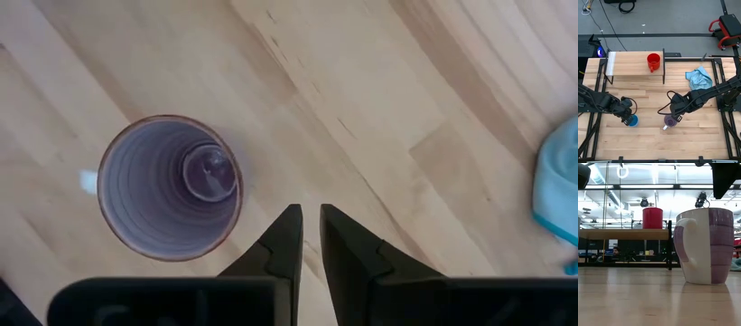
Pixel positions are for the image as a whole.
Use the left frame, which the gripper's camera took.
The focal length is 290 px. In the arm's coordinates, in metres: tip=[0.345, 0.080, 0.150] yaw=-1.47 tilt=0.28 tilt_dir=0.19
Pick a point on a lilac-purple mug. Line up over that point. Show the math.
Lilac-purple mug: pixel (170, 185)
Spot straight below the gripper: (303, 170)
Error right in the image: about -0.110 m
Error up in the image: about -0.009 m
Image right, in the arm's axes = (cos(yaw), sin(yaw)) = (cos(-1.47), sin(-1.47)) = (0.101, -0.995)
Image up, in the arm's axes = (-sin(yaw), cos(yaw)) = (0.995, 0.101)
Move = error right * image right + error up * image up = -0.110 * (0.101, -0.995) + (-0.009) * (0.995, 0.101) = (-0.020, 0.109) m
Target = tip + move = (0.345, 0.080) + (-0.020, 0.109) = (0.325, 0.189) m
Distance to move = sqrt((-0.020)^2 + 0.109^2) = 0.111 m
Lined up before moving (within 0.02 m)? 0.111 >= 0.02, so no
